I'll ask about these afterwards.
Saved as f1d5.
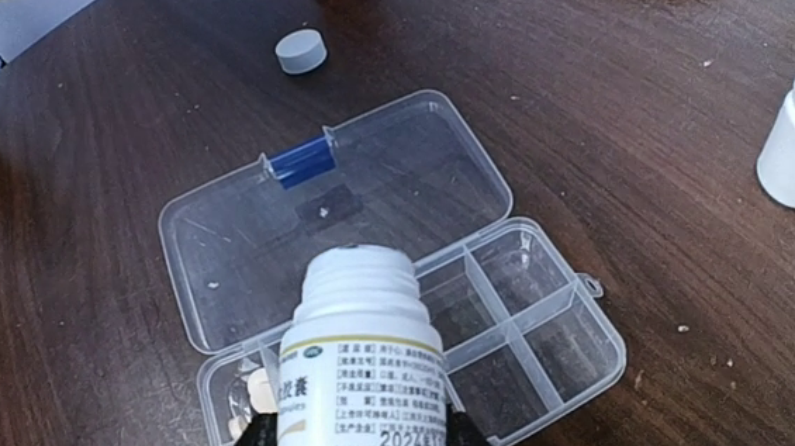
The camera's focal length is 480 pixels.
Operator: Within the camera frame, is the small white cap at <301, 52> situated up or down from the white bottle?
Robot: Up
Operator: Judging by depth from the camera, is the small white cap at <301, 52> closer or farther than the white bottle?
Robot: Farther
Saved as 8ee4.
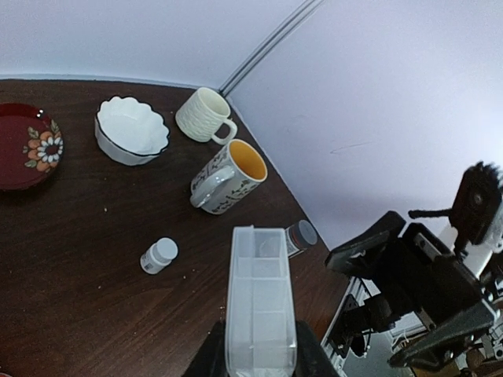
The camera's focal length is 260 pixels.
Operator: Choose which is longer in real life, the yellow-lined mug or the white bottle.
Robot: The yellow-lined mug
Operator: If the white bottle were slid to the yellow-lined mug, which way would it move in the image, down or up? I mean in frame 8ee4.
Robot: Up
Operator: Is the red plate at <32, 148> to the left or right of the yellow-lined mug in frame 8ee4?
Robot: Left
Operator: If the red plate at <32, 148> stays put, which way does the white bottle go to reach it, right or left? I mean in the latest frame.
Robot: Left
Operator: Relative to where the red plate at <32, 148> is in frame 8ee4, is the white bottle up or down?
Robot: Down
